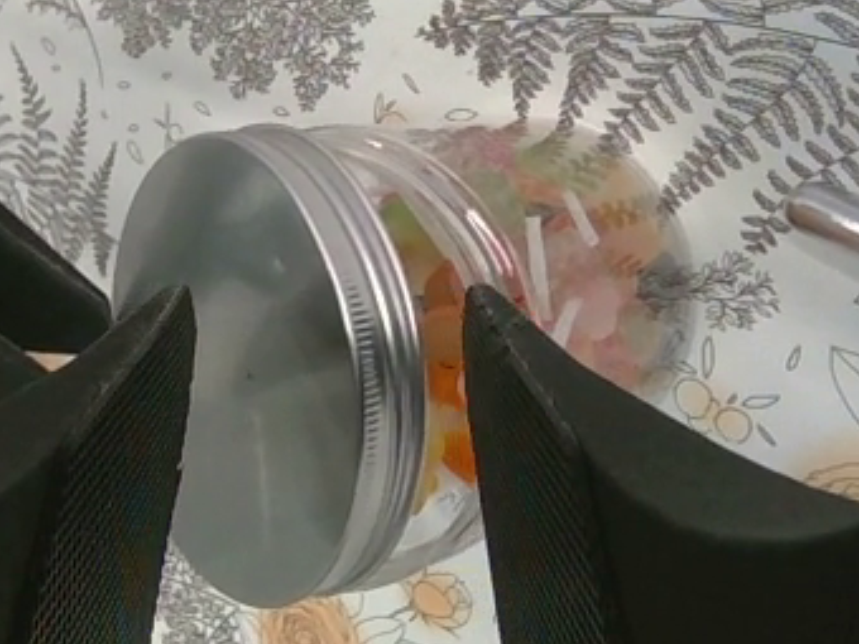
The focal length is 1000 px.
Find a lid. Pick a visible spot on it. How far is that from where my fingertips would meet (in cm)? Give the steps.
Where the fingertips would meet: at (325, 308), depth: about 14.9 cm
Lid: at (251, 218), depth: about 16.1 cm
Ahead = object depth - fingertip depth = 16.1 - 14.9 = 1.2 cm
Right of the fingertips: about -1.2 cm
Down from the fingertips: about -1.3 cm
Total distance = sqrt(ahead^2 + right^2 + down^2) = sqrt(1.2^2 + (-1.2)^2 + (-1.3)^2) = 2.1 cm
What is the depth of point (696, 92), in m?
0.23
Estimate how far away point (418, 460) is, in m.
0.15
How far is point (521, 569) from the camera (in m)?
0.10
